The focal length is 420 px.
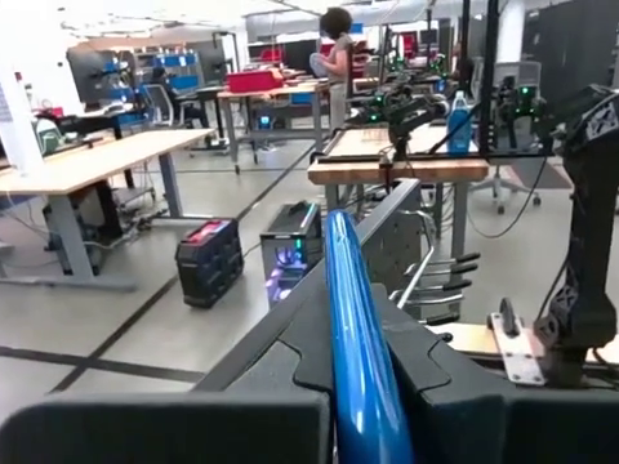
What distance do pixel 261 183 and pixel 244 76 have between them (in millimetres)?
1272

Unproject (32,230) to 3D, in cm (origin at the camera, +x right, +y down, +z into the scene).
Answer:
(-236.0, -1.7, 355.3)

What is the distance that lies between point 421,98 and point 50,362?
220.5cm

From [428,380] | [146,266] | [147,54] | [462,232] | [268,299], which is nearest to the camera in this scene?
[428,380]

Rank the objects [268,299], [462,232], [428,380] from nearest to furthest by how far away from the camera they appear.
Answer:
[428,380], [462,232], [268,299]

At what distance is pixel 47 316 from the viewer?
252.9cm

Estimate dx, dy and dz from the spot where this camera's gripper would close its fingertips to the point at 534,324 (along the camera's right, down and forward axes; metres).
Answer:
(0.365, 0.134, 0.579)

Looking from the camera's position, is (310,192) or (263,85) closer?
(310,192)

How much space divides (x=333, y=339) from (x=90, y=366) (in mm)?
2353

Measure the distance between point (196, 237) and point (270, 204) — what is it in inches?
60.27

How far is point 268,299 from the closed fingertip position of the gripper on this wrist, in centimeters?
223.6

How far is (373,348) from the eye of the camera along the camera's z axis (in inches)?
2.64

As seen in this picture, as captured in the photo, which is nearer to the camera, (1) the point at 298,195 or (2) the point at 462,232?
(2) the point at 462,232

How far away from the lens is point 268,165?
5.21m

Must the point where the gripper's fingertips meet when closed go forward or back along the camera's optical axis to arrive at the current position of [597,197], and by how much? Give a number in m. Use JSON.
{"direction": "forward", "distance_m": 0.418}

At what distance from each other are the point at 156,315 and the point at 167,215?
1.68m

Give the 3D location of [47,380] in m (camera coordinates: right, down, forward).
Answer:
(-1.257, 0.714, 1.986)

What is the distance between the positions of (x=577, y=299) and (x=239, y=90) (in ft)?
15.57

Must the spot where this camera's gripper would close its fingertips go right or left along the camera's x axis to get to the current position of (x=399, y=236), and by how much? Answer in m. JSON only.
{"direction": "right", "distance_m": 0.042}

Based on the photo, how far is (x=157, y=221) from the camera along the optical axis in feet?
12.74

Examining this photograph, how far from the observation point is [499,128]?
1.89m

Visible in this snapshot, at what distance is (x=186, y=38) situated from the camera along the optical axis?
16.102 feet

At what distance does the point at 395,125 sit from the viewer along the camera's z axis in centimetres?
179.7

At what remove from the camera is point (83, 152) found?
3.16m

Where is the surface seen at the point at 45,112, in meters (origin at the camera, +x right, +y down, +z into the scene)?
(-2.125, -0.962, 3.361)

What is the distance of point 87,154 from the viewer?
10.155 ft

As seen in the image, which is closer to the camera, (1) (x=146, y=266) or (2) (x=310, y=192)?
(1) (x=146, y=266)
